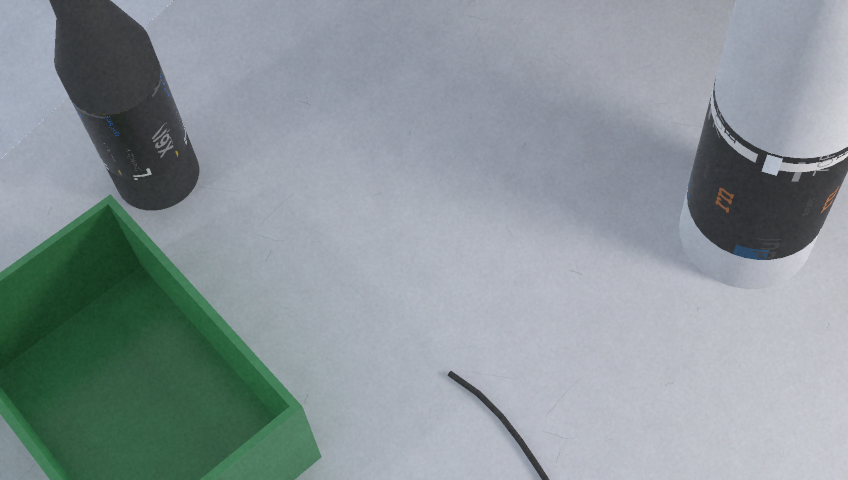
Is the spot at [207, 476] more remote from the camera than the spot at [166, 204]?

no

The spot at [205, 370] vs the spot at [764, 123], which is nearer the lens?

spot at [764, 123]

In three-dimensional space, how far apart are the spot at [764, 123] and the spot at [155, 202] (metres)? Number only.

0.418

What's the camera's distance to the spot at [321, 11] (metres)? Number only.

0.928

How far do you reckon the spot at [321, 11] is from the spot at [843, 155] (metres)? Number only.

0.427

